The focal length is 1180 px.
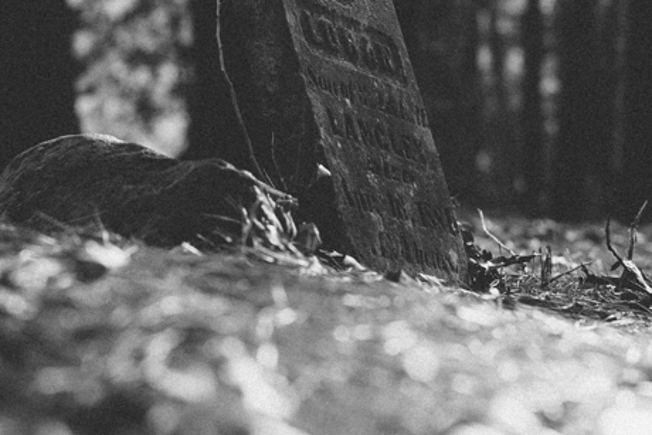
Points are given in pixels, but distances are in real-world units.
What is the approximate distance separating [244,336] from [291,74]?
2238 mm

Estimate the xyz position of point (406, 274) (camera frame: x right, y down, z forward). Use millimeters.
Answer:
(256, 180, 3752)

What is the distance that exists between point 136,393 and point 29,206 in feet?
8.37

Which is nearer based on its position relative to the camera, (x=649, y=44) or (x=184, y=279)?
(x=184, y=279)

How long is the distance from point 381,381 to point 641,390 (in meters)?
0.62

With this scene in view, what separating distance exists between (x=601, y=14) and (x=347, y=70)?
20037 mm

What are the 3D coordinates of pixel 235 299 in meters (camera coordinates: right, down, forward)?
(-0.19, 0.17, 2.47)

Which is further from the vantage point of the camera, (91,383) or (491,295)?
(491,295)

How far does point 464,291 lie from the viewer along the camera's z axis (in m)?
3.77

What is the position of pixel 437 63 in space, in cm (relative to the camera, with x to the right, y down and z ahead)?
(134, -186, 1401)

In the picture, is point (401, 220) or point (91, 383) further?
point (401, 220)

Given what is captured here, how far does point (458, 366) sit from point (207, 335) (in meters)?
0.51

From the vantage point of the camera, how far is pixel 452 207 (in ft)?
16.1

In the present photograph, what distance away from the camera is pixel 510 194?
17967 mm

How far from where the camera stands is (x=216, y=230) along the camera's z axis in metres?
3.53

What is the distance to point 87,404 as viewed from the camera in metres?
1.76

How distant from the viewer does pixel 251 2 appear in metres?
4.36

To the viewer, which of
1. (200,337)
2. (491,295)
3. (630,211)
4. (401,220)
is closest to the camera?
(200,337)

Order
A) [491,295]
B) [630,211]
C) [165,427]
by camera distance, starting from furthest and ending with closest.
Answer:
[630,211]
[491,295]
[165,427]

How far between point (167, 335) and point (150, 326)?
0.05m

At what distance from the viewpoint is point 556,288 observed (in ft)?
14.7

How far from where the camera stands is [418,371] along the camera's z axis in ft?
7.24

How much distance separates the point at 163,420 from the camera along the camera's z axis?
1742mm
